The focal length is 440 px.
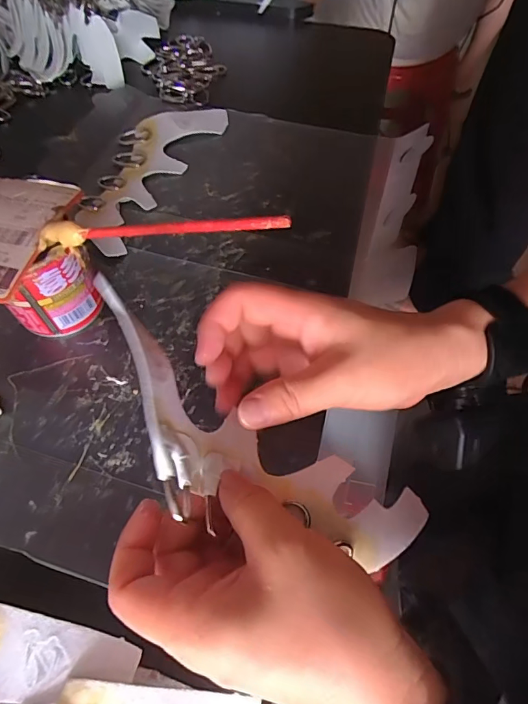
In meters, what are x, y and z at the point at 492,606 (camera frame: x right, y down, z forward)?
(0.120, 0.134, 0.229)

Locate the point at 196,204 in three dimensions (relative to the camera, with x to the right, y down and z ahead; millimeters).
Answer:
(-60, -131, 386)

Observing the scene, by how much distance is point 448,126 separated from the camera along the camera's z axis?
1325 mm

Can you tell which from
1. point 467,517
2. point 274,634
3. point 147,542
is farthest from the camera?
point 467,517

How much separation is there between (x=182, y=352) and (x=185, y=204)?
0.151 m

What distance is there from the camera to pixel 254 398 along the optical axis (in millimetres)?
203

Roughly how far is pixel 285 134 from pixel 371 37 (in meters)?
0.265

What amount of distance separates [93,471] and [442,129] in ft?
4.777

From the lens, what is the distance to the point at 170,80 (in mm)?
480

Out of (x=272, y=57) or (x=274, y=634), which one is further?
(x=272, y=57)

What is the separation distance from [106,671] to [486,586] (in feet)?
0.655

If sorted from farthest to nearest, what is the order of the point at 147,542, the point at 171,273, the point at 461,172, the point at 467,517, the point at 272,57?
the point at 461,172 > the point at 272,57 > the point at 171,273 > the point at 467,517 > the point at 147,542

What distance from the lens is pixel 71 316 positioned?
0.307m

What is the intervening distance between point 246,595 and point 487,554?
6.35 inches

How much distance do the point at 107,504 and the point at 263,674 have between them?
0.145 m

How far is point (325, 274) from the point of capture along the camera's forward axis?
351mm

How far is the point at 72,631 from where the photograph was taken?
0.223 m

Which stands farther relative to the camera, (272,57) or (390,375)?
(272,57)

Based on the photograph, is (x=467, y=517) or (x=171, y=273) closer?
(x=467, y=517)

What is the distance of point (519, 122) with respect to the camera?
745mm

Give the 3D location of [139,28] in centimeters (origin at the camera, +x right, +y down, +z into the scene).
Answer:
(-14.4, -37.6, 50.5)

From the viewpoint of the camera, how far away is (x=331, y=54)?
1.976 feet

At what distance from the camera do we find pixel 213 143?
0.431m
